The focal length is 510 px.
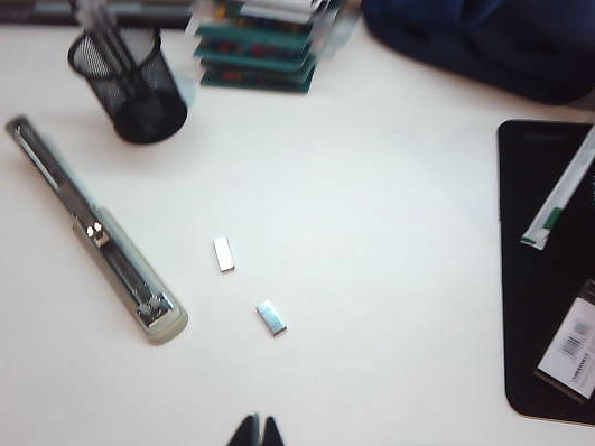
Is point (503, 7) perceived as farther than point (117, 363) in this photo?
Yes

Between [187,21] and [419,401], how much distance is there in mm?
538

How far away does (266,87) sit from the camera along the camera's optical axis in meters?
0.583

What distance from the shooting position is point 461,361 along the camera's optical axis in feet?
1.292

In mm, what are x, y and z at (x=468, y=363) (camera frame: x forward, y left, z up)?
(392, -133, -109)

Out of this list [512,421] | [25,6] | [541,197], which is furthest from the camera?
[25,6]

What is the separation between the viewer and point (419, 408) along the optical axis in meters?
0.379

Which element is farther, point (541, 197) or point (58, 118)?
point (58, 118)

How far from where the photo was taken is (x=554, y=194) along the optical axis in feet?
1.485

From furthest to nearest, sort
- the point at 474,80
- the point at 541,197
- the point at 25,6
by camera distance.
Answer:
the point at 25,6 → the point at 474,80 → the point at 541,197

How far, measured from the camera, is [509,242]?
0.440 metres

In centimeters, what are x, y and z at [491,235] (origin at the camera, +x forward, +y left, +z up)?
(44.8, -17.1, -1.1)

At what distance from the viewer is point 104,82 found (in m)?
0.492

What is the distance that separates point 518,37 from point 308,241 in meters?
0.278

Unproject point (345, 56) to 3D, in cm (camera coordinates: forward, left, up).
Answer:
(59.6, -5.6, 19.4)

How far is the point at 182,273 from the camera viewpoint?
46.5cm

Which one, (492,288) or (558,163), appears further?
(558,163)

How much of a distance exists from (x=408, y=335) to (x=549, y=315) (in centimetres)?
11.2

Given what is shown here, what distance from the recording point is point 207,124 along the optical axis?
56.2cm

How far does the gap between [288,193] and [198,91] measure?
186 mm

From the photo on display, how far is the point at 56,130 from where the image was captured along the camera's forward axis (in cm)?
58.3

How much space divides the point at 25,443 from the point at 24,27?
54.9cm

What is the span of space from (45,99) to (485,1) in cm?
50.5
